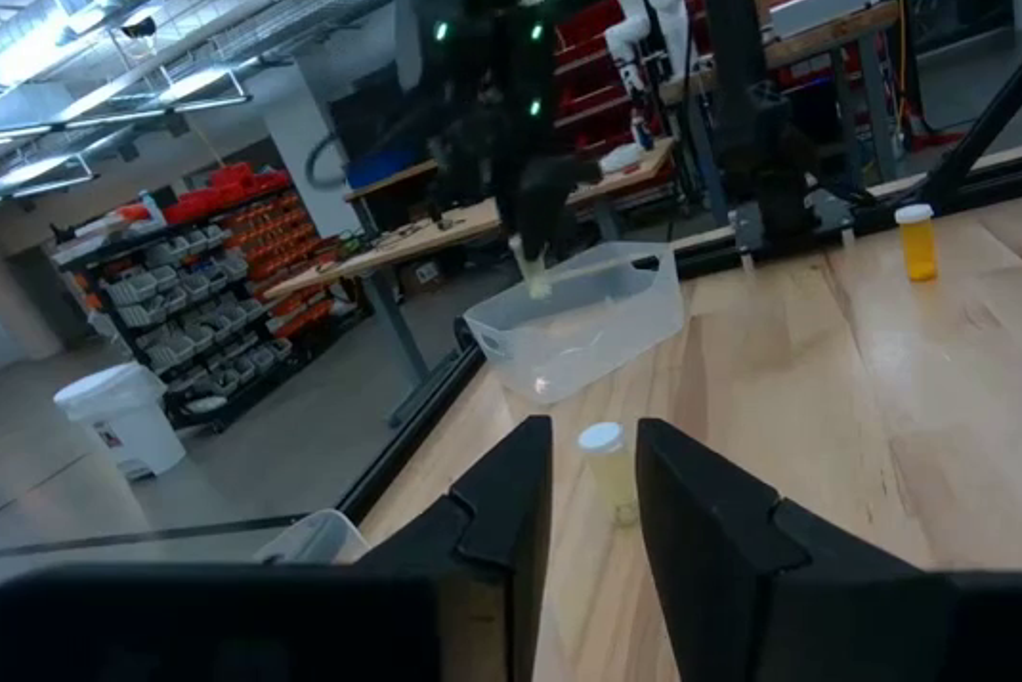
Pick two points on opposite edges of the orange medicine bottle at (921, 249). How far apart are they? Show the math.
Physical span: about 6.5 cm
Endpoints: (911, 205), (929, 279)
Span in the image = sqrt((929 - 911)^2 + (279 - 205)^2) = 76 px
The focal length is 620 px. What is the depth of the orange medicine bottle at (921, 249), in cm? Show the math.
Distance = focal length * physical span / span in the image = 620 * 6.5 / 76 = 53.0 cm
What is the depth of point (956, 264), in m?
0.531
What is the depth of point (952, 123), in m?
3.276
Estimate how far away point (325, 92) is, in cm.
527.3
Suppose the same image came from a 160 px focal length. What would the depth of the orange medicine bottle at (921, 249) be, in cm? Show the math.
Distance = focal length * physical span / span in the image = 160 * 6.5 / 76 = 13.7 cm
